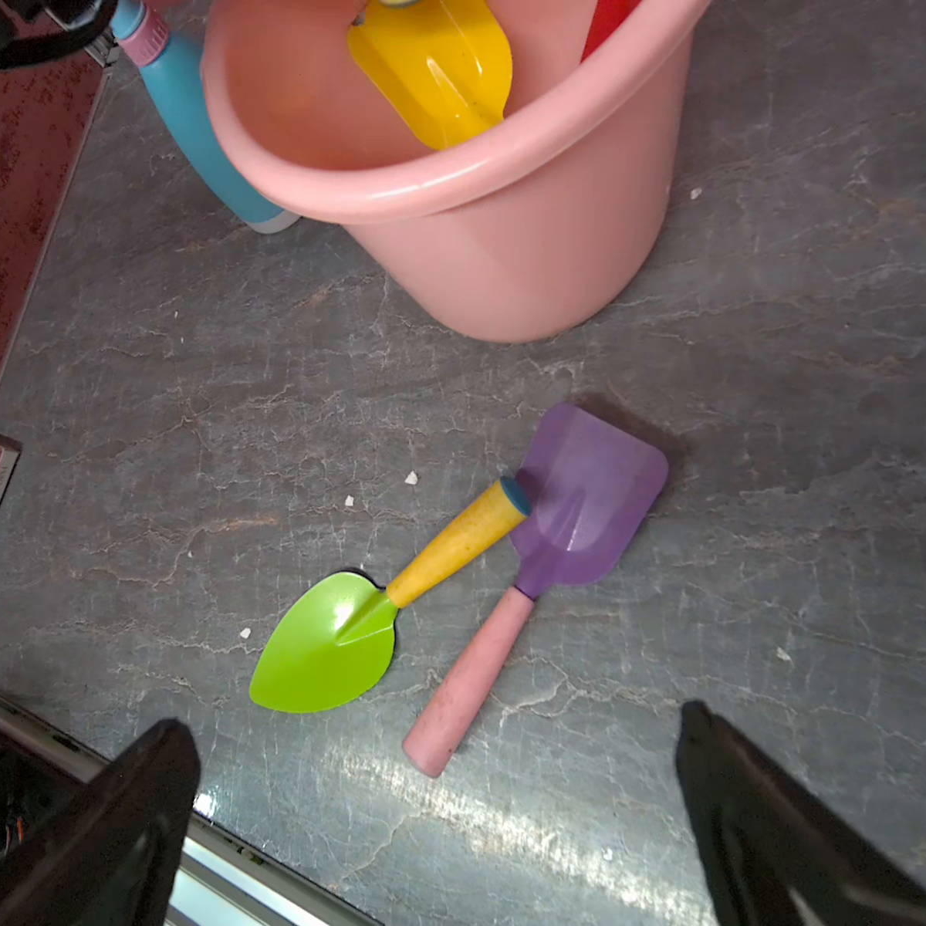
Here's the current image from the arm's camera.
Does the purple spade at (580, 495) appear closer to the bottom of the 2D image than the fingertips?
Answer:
no
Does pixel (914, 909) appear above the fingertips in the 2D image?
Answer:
no
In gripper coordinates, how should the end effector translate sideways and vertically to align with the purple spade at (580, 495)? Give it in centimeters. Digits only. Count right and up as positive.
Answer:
[8.2, -6.1]
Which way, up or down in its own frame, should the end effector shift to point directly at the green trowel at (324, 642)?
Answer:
down
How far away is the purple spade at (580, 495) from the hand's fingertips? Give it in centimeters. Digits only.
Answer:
21.4
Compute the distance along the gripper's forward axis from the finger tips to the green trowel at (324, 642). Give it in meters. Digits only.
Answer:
0.188
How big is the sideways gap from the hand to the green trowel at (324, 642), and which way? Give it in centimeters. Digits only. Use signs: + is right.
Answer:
-7.1
